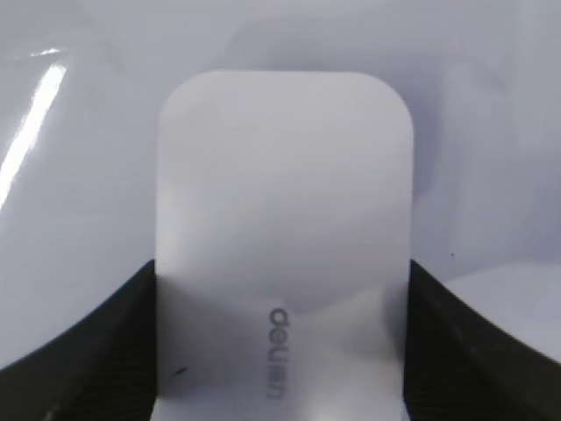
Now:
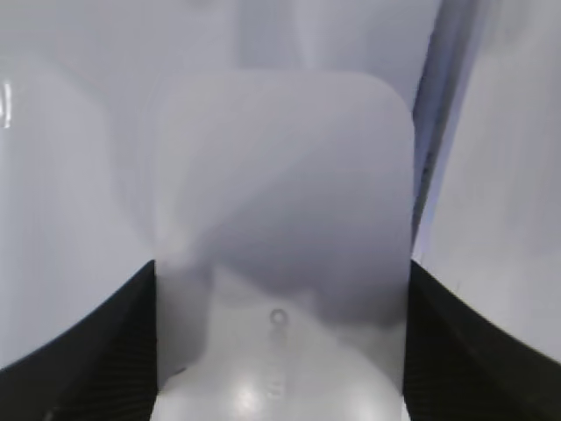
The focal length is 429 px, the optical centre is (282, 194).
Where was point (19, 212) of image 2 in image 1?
out of view
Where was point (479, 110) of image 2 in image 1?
out of view
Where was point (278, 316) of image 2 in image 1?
moved
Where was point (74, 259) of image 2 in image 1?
out of view
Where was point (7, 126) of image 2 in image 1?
out of view
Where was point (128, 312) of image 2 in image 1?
on the gripper
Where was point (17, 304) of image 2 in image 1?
out of view
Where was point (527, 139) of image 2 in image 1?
out of view
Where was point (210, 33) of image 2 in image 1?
out of view
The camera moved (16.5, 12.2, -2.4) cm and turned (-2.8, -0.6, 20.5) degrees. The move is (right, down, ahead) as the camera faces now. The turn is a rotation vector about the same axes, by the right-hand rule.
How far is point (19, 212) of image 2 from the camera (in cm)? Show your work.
Match in image 1: out of view, so can't triangulate
Depth by eye ≈ 19.3 cm
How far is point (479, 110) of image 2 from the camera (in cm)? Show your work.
Match in image 1: out of view, so can't triangulate
Depth by eye ≈ 18.8 cm
